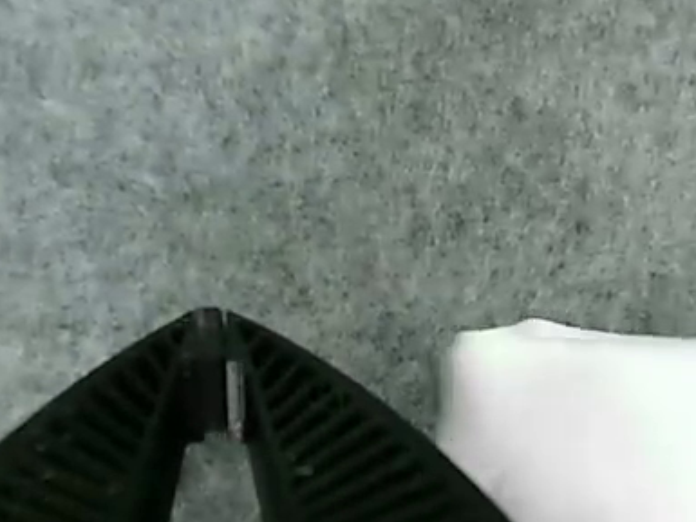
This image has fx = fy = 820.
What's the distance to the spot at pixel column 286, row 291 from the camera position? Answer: 14.1 cm
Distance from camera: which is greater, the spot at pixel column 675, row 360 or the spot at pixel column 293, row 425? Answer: the spot at pixel column 675, row 360
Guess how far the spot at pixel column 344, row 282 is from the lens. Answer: 14.5 cm
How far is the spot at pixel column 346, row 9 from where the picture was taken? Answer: 14.1 cm
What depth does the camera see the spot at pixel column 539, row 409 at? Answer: 15.0 cm
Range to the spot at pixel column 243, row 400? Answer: 11.6 cm
